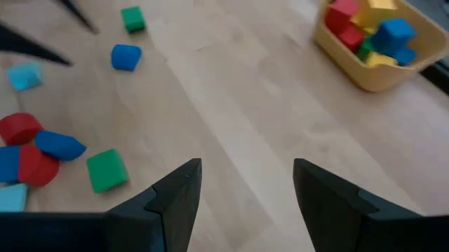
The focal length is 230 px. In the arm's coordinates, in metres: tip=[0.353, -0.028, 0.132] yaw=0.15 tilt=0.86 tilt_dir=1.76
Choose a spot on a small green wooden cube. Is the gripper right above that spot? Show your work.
Small green wooden cube: pixel (106, 170)
Spot straight below the gripper: (241, 210)
Error right in the image ≈ -0.136 m
Error up in the image ≈ 0.035 m
Image right, in the arm's axes = (cos(yaw), sin(yaw)) = (cos(0.15), sin(0.15)) = (0.989, 0.149)
Image up, in the arm's axes = (-sin(yaw), cos(yaw)) = (-0.149, 0.989)
Move = error right · image right + error up · image up = -0.136 · (0.989, 0.149) + 0.035 · (-0.149, 0.989) = (-0.140, 0.014) m
Goal = tip + move = (0.353, -0.028) + (-0.140, 0.014) = (0.213, -0.014) m
Length of the move = √((-0.140)² + 0.014²) = 0.141 m
Lined up (within 0.02 m)? 0.141 ≥ 0.02, so no
